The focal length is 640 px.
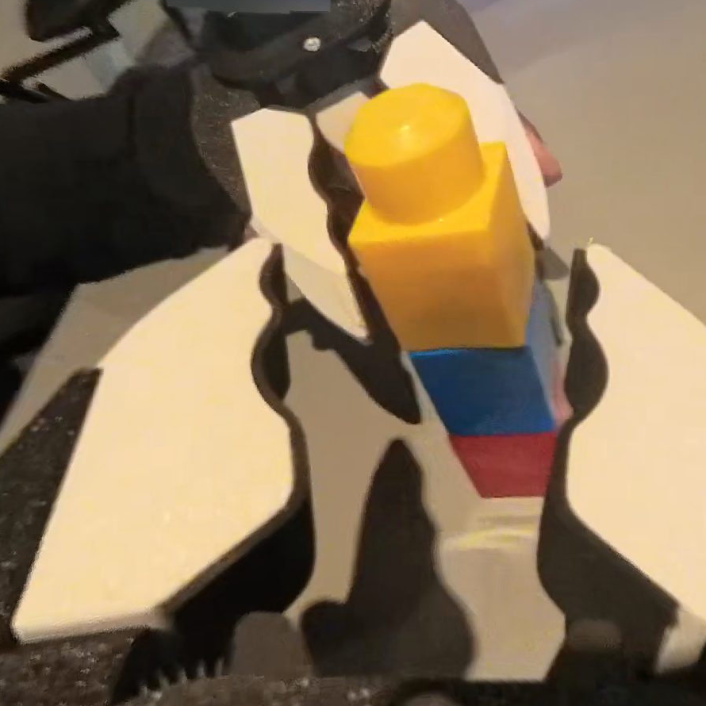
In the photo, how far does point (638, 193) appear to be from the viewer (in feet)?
0.89

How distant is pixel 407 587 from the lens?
20.6 centimetres

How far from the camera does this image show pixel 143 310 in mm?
372

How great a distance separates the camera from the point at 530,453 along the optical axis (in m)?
0.19

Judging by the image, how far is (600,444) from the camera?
0.08 metres

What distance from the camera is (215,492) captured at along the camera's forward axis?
0.249 feet

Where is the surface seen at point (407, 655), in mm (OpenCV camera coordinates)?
(18, 85, 194)

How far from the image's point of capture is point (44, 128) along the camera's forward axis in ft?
1.29

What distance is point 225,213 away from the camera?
373mm

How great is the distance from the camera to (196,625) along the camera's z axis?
0.233 feet
